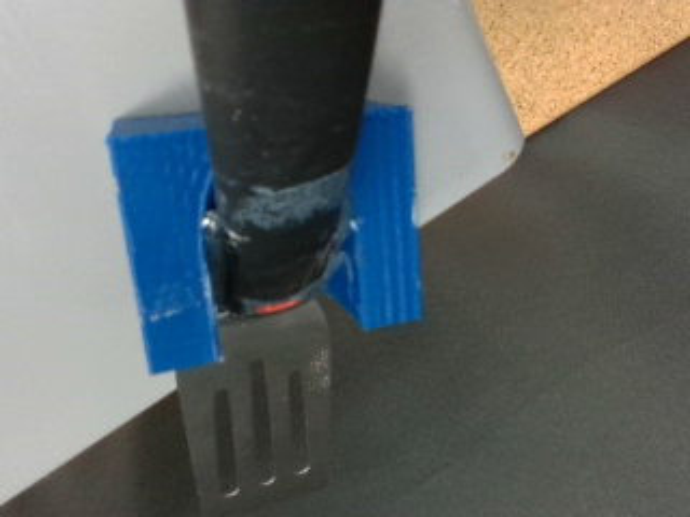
the blue block at column 152, row 238 camera range (mm) = 100
depth order pixel column 311, row 37 vs pixel column 408, row 192 - farther = pixel column 408, row 192
range to the black handle at column 281, row 108 (mm) = 82
